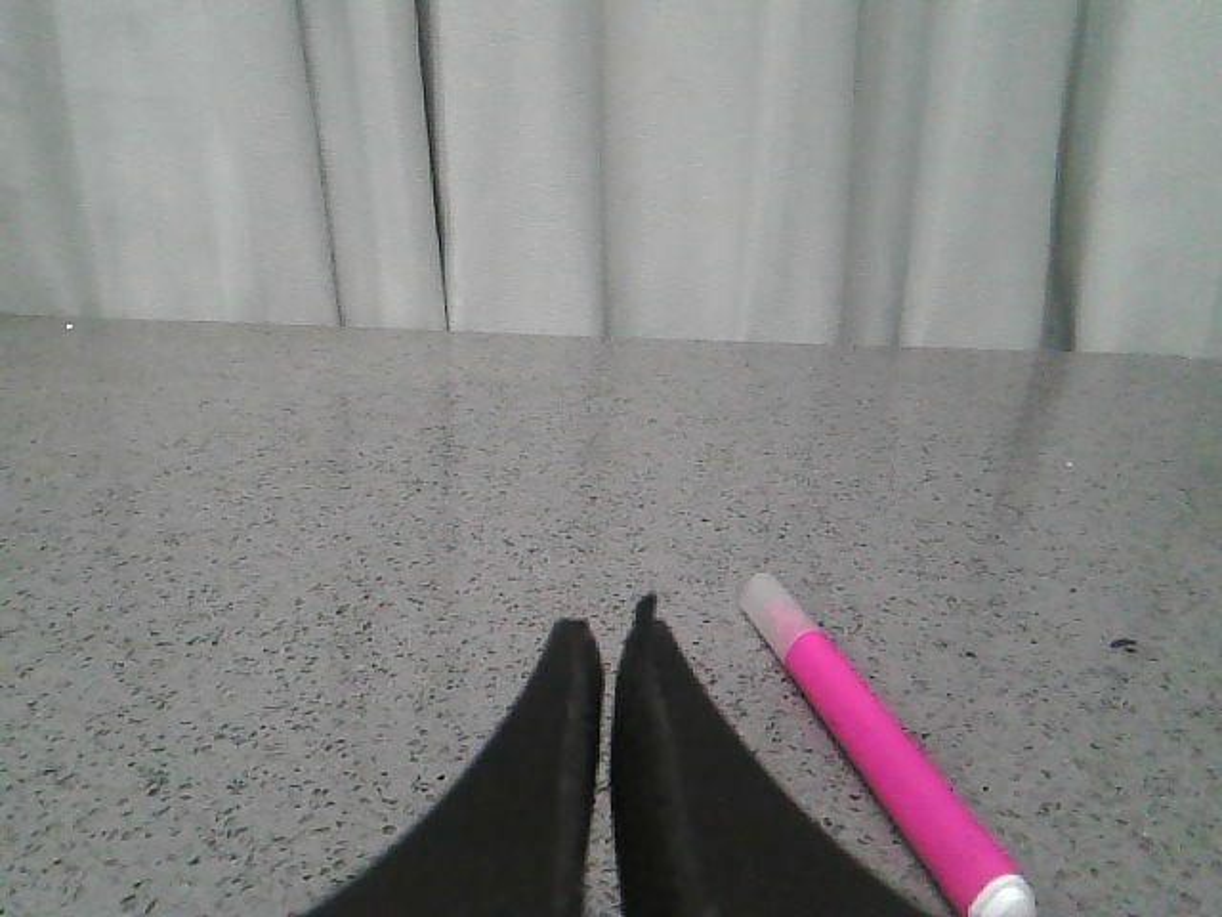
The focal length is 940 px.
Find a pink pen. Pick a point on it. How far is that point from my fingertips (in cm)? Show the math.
Where the fingertips would meet: at (609, 688), depth ≈ 11.6 cm
Pink pen: at (969, 864), depth ≈ 20.5 cm
Ahead = object depth - fingertip depth = 20.5 - 11.6 = 8.9 cm
Right of the fingertips ≈ 7.7 cm
Down from the fingertips ≈ 6.3 cm
Straight-line distance = √(ahead² + right² + down²) = √(8.9² + 7.7² + 6.3²) = 13.3 cm
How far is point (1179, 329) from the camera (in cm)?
62.0
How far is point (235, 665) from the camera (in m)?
0.288
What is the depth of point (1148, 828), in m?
0.234
